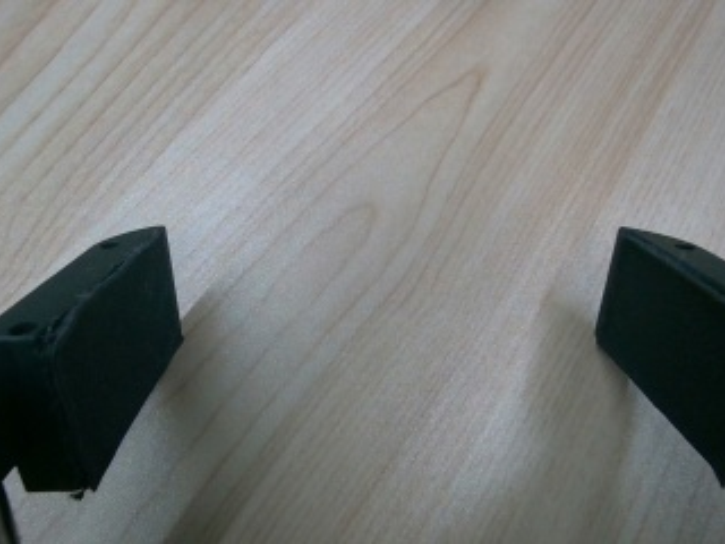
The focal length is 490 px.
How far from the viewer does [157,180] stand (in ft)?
0.365

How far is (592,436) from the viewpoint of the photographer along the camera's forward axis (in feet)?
0.304

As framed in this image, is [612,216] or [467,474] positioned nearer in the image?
[467,474]

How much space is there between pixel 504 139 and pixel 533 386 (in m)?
0.059

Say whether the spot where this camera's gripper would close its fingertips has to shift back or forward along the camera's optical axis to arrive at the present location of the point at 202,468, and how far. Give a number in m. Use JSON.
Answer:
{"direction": "back", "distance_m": 0.019}

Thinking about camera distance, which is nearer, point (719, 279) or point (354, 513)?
point (719, 279)

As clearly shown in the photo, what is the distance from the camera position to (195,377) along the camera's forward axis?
95mm

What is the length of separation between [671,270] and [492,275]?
3.9cm

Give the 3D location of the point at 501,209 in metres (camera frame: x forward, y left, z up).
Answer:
(0.111, -0.031, 0.014)

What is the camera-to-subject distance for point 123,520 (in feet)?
0.278

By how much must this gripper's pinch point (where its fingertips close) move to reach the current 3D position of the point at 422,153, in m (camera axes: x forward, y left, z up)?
(0.008, -0.010, 0.023)

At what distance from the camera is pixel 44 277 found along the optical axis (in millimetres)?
101

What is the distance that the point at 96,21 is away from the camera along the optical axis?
13.0 cm

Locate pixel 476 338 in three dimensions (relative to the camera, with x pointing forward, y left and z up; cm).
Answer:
(9.9, -2.3, -1.3)

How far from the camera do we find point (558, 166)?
11.6 cm

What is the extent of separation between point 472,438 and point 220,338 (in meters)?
0.052

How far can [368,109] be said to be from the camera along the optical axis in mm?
121

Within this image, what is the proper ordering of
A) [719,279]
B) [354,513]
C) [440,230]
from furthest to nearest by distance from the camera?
[440,230] > [354,513] > [719,279]

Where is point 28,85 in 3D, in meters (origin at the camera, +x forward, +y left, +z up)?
(0.121, 0.083, 0.047)

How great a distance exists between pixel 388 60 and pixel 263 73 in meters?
0.032

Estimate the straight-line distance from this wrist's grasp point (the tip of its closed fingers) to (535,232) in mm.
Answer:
35

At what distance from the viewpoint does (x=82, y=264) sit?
0.066 meters

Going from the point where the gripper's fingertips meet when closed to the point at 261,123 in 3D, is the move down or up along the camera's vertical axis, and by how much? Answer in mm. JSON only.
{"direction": "up", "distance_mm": 31}

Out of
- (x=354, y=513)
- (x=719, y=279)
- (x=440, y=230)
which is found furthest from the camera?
(x=440, y=230)

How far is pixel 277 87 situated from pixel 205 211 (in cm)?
3.8

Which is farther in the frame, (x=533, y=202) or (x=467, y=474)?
(x=533, y=202)
